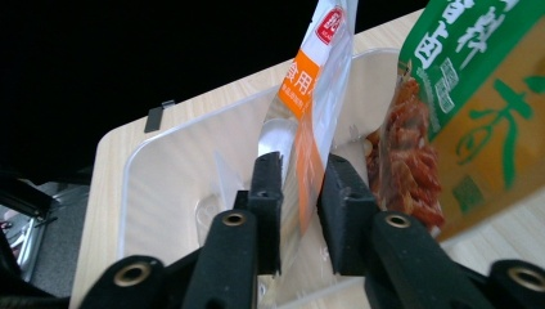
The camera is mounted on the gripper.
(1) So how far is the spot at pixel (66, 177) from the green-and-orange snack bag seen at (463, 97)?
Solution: Somewhere around 1.358m.
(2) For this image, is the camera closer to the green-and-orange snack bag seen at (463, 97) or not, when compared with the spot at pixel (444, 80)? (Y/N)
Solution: Y
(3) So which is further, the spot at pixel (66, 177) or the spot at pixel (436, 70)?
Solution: Probably the spot at pixel (66, 177).
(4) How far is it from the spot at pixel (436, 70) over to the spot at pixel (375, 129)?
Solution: 0.118m or so.
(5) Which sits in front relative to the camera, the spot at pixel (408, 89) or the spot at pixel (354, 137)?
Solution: Pretty sure it's the spot at pixel (408, 89).
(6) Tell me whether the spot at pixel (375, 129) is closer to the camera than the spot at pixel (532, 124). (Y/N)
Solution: N
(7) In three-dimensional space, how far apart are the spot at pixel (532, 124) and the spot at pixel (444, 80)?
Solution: Roughly 0.064m in a straight line.
